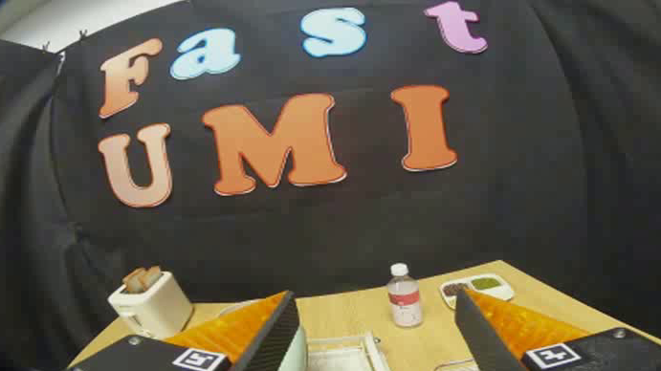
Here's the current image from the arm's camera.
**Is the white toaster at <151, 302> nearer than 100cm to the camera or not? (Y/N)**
Y.

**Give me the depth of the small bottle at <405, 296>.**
About 52.9cm.

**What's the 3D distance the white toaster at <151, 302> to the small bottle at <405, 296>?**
About 54.0cm.

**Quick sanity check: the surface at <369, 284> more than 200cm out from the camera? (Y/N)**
N.

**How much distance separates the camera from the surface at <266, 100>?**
About 76.6cm.

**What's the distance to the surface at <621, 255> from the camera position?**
About 63.3cm.

